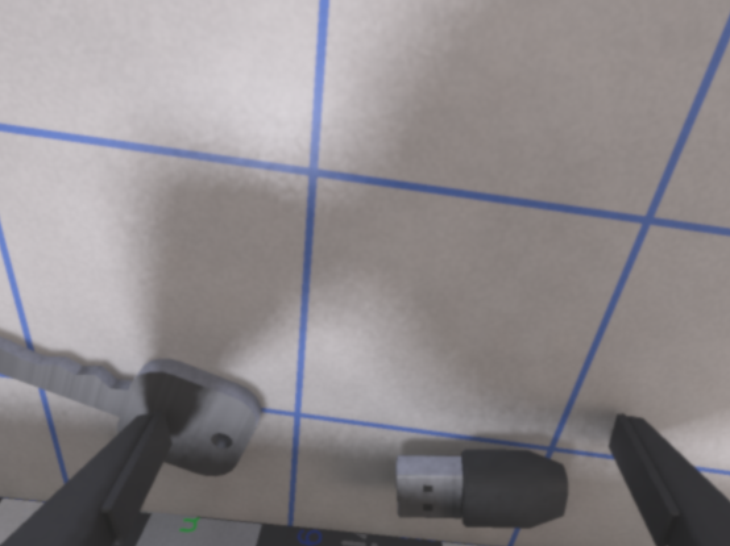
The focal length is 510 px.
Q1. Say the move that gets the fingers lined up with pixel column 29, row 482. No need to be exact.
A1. 3 inches left, then 1 inch down.

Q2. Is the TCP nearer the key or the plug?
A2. The plug.

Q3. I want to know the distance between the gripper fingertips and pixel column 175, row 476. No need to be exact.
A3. About 2 inches.

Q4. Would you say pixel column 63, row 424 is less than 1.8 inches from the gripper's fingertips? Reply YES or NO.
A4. NO.

